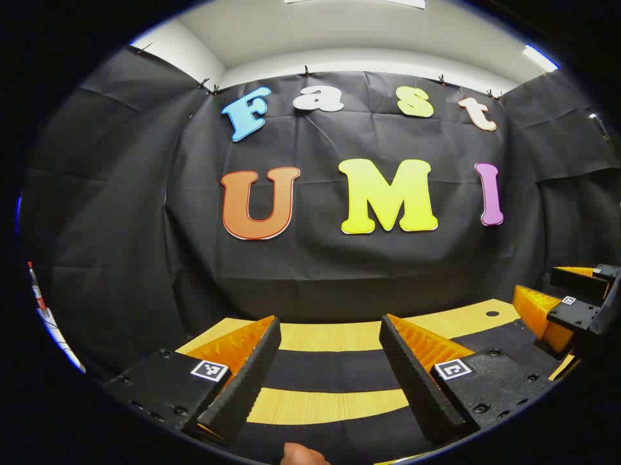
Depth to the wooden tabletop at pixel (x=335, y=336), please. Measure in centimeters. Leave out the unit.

51.1

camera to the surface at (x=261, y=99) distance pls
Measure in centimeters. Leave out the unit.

78.6

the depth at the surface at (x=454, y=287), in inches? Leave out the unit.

24.6

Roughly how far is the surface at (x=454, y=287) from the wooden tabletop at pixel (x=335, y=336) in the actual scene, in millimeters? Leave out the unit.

504

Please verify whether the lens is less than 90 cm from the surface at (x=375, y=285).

Yes

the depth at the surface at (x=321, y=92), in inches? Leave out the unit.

29.3

